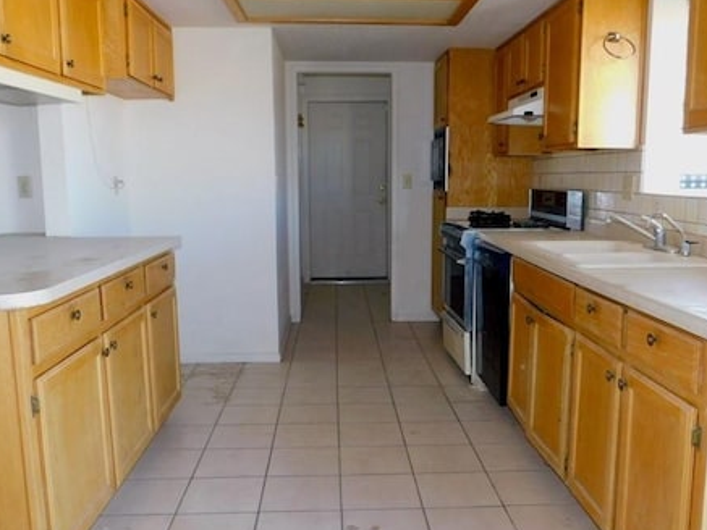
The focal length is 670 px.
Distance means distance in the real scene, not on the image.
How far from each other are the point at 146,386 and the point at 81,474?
0.73m

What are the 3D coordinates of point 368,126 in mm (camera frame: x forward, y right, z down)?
(7383, 163, -1499)

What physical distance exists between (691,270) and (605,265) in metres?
0.28

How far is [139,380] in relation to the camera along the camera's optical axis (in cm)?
272

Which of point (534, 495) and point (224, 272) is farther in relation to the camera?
point (224, 272)

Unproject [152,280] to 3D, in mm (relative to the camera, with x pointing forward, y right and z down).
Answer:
(2947, -871, 69)

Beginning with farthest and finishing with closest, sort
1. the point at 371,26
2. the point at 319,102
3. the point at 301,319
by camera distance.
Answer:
the point at 319,102
the point at 301,319
the point at 371,26

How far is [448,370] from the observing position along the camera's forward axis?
417 centimetres

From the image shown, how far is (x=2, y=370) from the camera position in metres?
1.74

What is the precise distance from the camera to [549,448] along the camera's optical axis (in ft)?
8.51

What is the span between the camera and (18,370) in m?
1.74

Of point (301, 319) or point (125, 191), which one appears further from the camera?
point (301, 319)

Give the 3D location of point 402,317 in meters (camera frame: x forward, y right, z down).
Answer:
(5.61, 0.41, 0.44)

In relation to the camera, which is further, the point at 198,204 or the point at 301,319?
the point at 301,319

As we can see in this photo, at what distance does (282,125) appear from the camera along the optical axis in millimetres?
4970

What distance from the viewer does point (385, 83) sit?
7201mm

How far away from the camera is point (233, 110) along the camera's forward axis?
425cm

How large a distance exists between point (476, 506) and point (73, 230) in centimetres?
223

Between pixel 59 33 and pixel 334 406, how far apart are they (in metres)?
2.14

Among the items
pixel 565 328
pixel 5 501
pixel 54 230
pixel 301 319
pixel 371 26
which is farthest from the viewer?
pixel 301 319

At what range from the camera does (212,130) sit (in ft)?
14.0

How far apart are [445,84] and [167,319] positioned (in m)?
2.80

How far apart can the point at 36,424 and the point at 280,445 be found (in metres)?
1.39
